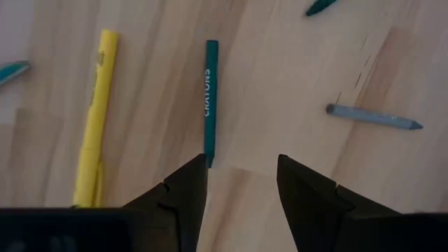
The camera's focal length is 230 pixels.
Using column numbers that increase to the right, is the column of the dark green crayon near (211, 101) the smaller number compared with the grey crayon near (373, 117)?
Yes
As the wrist camera sees it, which direction, right or left, brings the gripper toward contact with the grey crayon near (373, 117)?
Right
